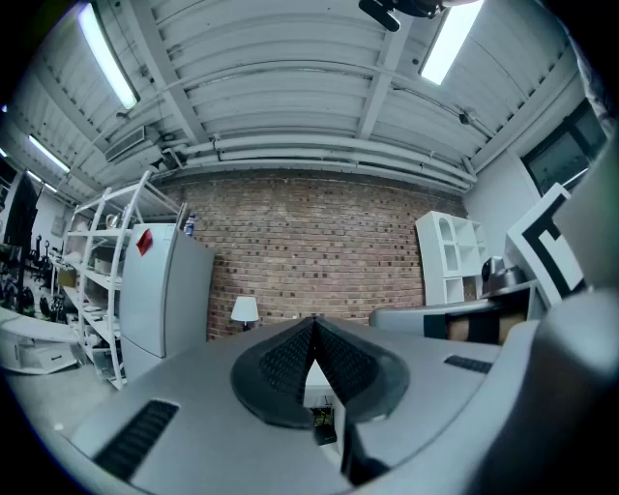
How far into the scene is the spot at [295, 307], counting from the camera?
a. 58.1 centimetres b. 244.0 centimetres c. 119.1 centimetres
c
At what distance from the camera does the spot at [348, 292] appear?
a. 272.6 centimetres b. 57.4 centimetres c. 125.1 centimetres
c
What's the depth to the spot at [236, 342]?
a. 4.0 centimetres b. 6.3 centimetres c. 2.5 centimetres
b
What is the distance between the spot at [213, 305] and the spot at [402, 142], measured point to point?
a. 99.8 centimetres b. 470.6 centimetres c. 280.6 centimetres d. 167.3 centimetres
c
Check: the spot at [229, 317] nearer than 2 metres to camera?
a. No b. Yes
b
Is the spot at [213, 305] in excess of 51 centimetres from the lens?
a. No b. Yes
b
